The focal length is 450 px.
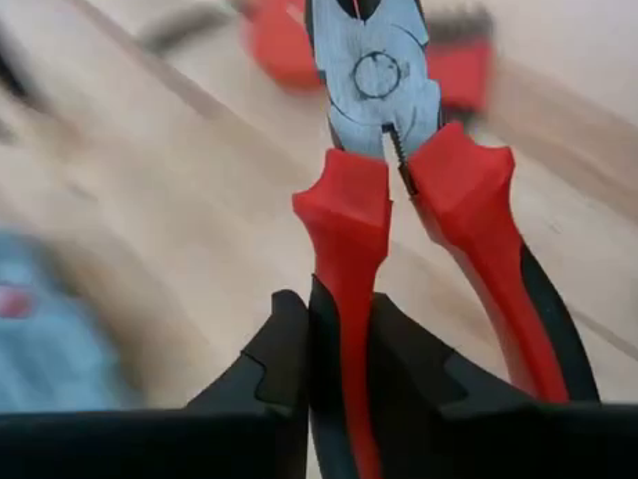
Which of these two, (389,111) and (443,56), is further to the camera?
(443,56)

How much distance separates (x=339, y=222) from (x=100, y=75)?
24.4cm

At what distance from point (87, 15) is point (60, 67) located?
0.121 feet

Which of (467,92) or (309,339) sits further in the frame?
(467,92)

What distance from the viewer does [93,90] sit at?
0.264 m

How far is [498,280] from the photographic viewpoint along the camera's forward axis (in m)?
0.089

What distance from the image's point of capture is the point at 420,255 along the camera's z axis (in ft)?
0.629

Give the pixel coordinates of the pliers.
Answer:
(339, 302)

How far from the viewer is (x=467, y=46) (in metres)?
0.192

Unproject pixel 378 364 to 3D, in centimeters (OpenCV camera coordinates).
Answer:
(1.1, 2.4, 8.6)

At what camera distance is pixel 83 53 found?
0.272 m

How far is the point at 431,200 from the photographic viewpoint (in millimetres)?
87

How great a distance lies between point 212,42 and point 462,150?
19.6 centimetres

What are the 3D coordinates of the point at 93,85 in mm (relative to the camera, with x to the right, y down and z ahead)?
(-137, -94, 265)

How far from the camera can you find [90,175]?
0.256 m

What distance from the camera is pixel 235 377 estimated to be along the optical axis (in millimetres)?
66

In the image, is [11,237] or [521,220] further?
[11,237]

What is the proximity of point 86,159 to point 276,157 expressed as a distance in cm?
12.3
